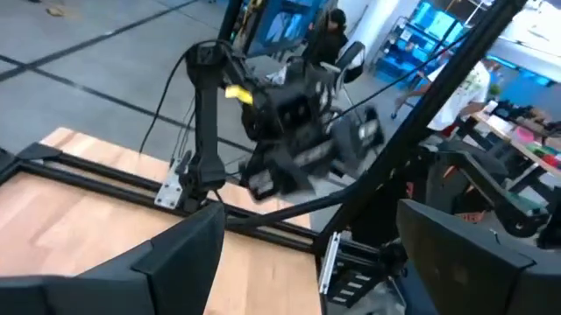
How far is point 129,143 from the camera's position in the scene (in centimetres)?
204.6

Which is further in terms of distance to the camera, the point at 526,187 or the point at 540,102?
the point at 540,102

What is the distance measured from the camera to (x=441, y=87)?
1.725 feet

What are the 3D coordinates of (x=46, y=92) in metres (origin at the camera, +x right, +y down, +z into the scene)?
(-1.744, -0.504, 2.075)

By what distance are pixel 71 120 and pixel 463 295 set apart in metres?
2.453

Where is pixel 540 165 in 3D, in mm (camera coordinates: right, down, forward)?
(2642, 56, 2877)

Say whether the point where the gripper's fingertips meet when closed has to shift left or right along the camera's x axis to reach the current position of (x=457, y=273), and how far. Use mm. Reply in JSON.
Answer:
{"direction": "right", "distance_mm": 36}

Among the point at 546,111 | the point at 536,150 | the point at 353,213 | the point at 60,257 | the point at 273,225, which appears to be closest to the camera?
the point at 60,257

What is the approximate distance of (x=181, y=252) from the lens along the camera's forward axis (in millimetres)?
72

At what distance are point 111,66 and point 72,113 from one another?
0.903 metres

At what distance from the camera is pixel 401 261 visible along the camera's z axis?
0.819 m

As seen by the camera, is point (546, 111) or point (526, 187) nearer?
point (526, 187)

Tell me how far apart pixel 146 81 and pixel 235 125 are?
3.221ft

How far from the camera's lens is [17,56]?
2.232 metres

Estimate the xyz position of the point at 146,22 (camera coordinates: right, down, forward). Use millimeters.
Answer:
(-1962, -1997, 4061)

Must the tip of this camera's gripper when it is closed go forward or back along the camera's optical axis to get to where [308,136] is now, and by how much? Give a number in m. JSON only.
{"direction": "forward", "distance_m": 0.259}

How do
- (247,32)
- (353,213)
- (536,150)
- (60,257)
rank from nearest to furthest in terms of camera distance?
(60,257) → (353,213) → (247,32) → (536,150)

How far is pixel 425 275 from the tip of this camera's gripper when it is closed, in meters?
0.044

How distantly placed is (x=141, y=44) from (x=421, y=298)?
376.2 centimetres

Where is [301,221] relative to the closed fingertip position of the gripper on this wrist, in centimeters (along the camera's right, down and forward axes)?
(4.6, 16.7, 75.0)

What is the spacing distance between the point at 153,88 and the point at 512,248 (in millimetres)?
3061

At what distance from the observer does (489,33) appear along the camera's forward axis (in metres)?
0.470

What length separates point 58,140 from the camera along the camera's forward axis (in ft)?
2.311

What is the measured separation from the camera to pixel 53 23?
2.879 meters

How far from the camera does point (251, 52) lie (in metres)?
1.073

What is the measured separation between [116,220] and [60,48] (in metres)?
2.828

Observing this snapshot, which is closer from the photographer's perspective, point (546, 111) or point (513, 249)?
point (513, 249)
